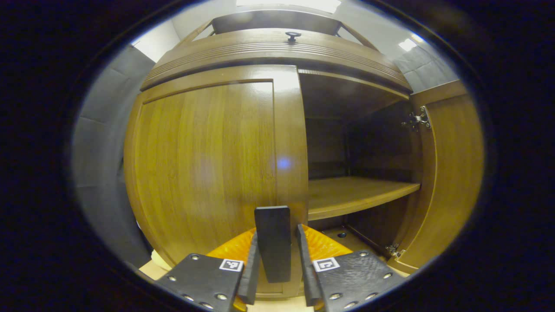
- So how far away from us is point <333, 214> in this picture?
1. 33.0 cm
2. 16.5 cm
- 2
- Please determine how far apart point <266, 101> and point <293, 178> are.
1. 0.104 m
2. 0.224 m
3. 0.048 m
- 1
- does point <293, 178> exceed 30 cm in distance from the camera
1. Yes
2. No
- 2
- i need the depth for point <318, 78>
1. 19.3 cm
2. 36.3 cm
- 1
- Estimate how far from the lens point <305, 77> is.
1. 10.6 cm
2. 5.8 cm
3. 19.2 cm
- 3
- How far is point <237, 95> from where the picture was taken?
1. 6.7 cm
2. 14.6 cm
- 2
